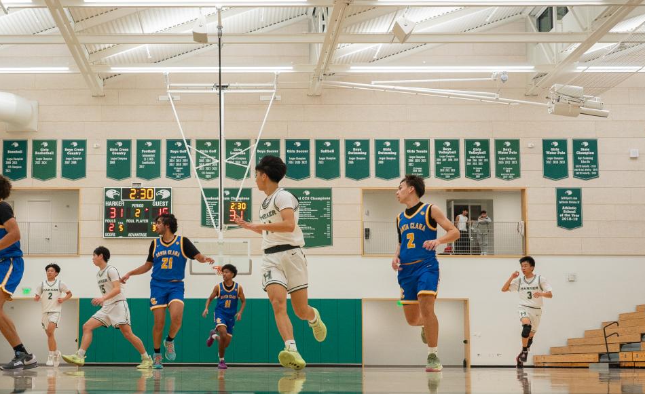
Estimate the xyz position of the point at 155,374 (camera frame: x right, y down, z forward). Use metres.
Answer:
(-1.65, 1.76, 8.19)

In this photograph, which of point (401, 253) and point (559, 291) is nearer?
point (401, 253)

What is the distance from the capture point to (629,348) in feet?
69.7

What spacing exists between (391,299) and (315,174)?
385 cm

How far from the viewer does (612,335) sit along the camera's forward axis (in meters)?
22.2

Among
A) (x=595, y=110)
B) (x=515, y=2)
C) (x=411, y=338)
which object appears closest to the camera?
(x=515, y=2)

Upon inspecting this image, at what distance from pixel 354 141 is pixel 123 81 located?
21.2 feet

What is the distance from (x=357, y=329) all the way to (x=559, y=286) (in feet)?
17.9

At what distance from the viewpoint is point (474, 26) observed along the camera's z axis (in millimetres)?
22884

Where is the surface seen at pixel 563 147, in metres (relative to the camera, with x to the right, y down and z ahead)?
(6.27, -1.27, 23.60)

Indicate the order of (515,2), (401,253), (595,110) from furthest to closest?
(595,110)
(515,2)
(401,253)

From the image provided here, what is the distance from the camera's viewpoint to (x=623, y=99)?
949 inches

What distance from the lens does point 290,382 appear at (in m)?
6.20

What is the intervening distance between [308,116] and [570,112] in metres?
6.77

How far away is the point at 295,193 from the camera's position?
73.9 feet

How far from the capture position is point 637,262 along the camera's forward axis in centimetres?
2342

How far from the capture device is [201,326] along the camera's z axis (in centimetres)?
2121

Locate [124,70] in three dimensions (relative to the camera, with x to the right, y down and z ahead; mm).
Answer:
(-4928, -3140, 20801)

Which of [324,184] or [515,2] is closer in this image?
[515,2]

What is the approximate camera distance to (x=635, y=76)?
24.2 meters

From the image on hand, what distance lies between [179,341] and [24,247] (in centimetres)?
481

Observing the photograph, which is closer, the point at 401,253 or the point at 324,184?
the point at 401,253

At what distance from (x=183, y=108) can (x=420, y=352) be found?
957cm
